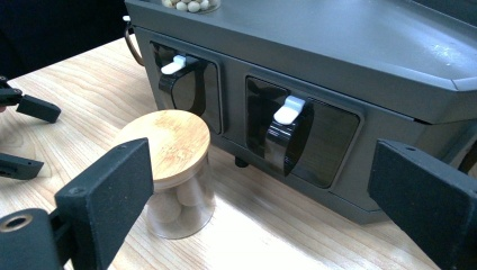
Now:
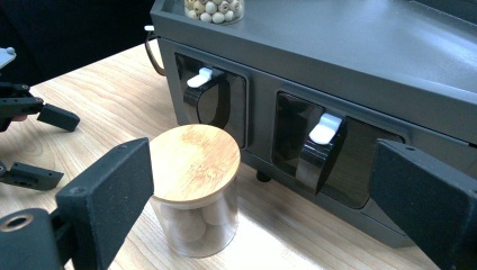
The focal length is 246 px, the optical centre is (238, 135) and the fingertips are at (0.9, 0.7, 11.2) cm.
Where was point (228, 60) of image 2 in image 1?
[200, 47]
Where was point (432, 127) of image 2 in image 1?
[385, 105]
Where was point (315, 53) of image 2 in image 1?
[282, 39]
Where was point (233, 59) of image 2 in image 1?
[205, 45]
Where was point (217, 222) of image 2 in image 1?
[192, 203]
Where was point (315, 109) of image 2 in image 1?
[281, 92]
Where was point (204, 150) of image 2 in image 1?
[176, 133]
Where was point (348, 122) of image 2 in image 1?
[311, 103]
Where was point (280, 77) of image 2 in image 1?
[248, 62]
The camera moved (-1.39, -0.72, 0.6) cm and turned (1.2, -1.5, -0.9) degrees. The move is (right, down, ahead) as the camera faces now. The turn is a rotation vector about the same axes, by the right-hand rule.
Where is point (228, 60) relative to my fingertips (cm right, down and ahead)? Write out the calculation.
In image 1: (200, 47)
Lens distortion: small
Corrected for the turn = (200, 47) rotated by (-1.2, 1.5, 0.9) degrees = (208, 53)
Parallax in x = 208 − 228 = -20 px
Pixels from centre = 208 − 238 = -30 px
Depth = (focal length × move right − pixels from centre × move ahead) ÷ parallax = (246 × (-1.39) − (-30) × 0.6) ÷ (-20) = (-341.94 − (-18)) ÷ (-20) = -323.94 ÷ (-20) = 16.2 cm
Right of the camera = (x − centre x) × depth ÷ focal length = (228 − 238) × 16.2 ÷ 246 = -0.7 cm
Down from the camera = (y − centre y) × depth ÷ focal length = (60 − 135) × 16.2 ÷ 246 = -4.9 cm
Offset = (right, down, depth) − fingertips = (-0.7, -4.9, 16.2) − (0.9, 0.7, 11.2) = (-1.6, -5.6, 5.0) cm
Would closing now pinch that exact spot? no
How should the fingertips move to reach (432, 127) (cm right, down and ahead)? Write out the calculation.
In image 1: (385, 105)
Lens distortion: small
Corrected for the turn = (385, 105) rotated by (-1.2, 1.5, 0.9) degrees = (394, 112)
Parallax in x = 394 − 432 = -38 px
Pixels from centre = 394 − 238 = 156 px
Depth = (focal length × move right − pixels from centre × move ahead) ÷ parallax = (246 × (-1.39) − 156 × 0.6) ÷ (-38) = (-341.94 − 93.6) ÷ (-38) = -435.54 ÷ (-38) = 11.5 cm
Right of the camera = (x − centre x) × depth ÷ focal length = (432 − 238) × 11.5 ÷ 246 = 9.1 cm
Down from the camera = (y − centre y) × depth ÷ focal length = (127 − 135) × 11.5 ÷ 246 = -0.4 cm
Offset = (right, down, depth) − fingertips = (9.1, -0.4, 11.5) − (0.9, 0.7, 11.2) = (8.2, -1.1, 0.3) cm
Would closing now pinch that exact spot? no
